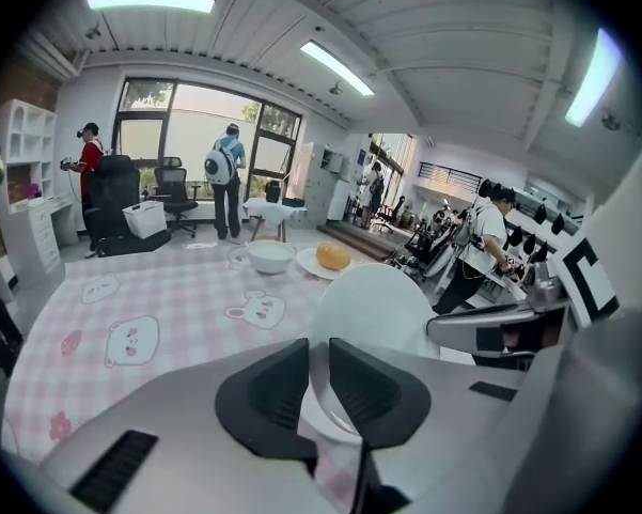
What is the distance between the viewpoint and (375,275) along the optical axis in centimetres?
13.1

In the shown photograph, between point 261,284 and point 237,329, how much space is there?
11.0 cm

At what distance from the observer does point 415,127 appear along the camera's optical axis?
2498mm

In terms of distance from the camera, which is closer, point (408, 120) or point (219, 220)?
point (219, 220)

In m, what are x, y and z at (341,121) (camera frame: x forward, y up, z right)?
(3.334, 3.371, 0.516)

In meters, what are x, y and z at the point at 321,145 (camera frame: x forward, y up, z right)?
(2.996, 2.314, 0.008)

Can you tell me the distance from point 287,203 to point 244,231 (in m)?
1.48

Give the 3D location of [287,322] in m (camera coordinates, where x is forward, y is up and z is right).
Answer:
(0.223, -0.095, -0.048)

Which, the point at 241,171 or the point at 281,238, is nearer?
the point at 281,238

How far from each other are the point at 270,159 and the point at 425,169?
604.6 centimetres

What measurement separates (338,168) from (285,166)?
1.21 meters

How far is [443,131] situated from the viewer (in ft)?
7.09

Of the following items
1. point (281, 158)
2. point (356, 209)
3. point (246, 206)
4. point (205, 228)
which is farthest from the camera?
point (356, 209)

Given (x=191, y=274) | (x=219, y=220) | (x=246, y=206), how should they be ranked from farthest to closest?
(x=219, y=220), (x=246, y=206), (x=191, y=274)

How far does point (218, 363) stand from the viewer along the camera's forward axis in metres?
0.14

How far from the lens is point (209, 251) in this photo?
0.31 meters

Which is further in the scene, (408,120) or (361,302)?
(408,120)

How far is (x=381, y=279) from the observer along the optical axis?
133mm

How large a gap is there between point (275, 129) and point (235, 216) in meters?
2.27

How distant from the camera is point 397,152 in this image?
5.26 m

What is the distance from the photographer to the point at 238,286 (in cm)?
26.5

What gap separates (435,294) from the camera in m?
2.25

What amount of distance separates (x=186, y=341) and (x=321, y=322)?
172 millimetres
